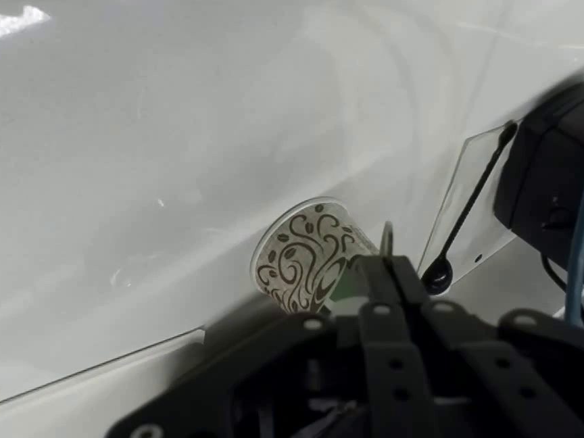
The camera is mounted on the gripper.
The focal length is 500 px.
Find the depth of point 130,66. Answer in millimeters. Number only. 208
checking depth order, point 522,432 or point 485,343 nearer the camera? point 522,432
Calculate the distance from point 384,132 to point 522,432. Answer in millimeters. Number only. 279
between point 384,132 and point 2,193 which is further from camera point 384,132
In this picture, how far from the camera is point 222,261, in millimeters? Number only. 322
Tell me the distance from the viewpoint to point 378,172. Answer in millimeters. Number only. 365
